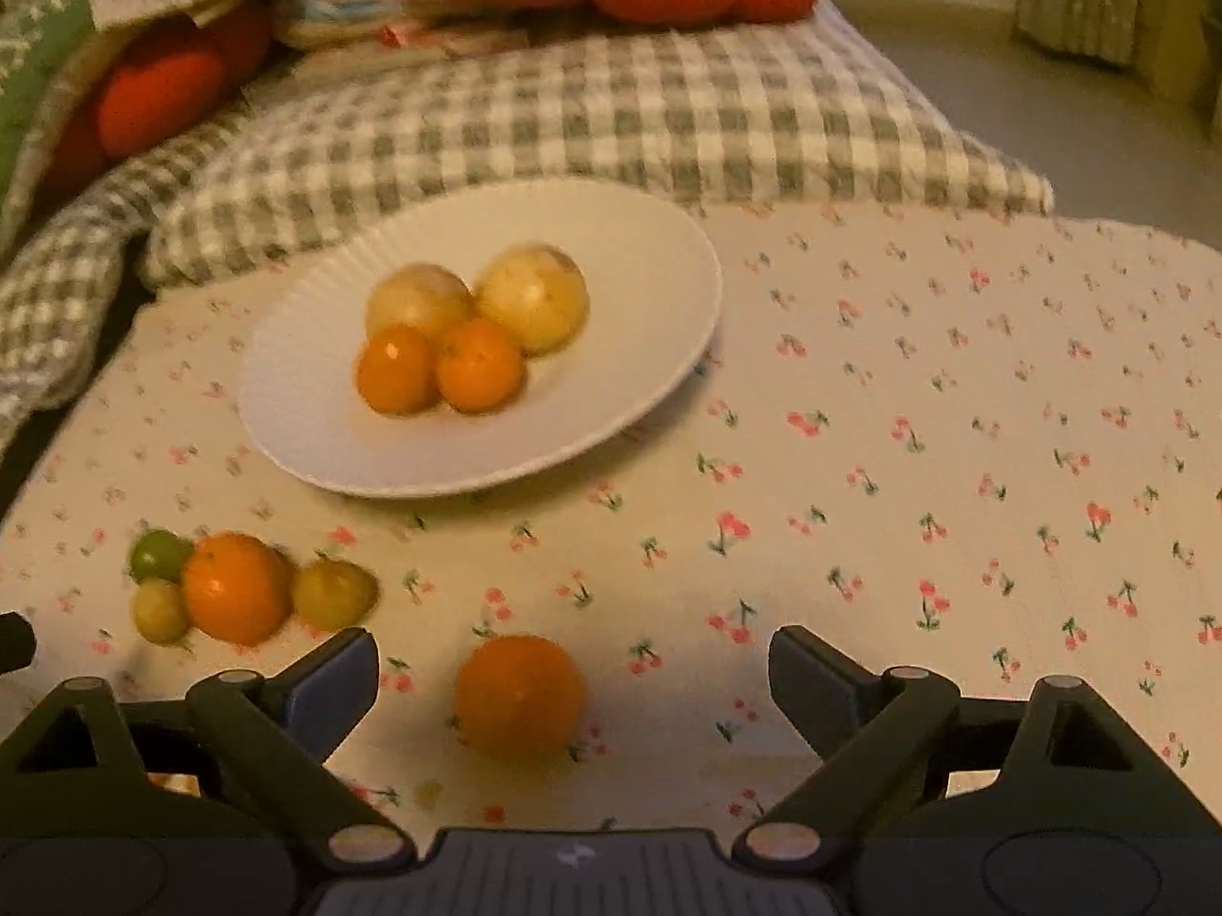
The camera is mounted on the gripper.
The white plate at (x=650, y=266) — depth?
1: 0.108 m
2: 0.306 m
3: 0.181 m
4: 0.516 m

2

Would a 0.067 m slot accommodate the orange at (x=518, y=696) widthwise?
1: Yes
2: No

1

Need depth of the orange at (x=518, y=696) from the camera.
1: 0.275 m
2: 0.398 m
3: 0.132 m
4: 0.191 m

4

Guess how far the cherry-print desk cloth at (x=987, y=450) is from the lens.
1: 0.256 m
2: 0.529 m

1

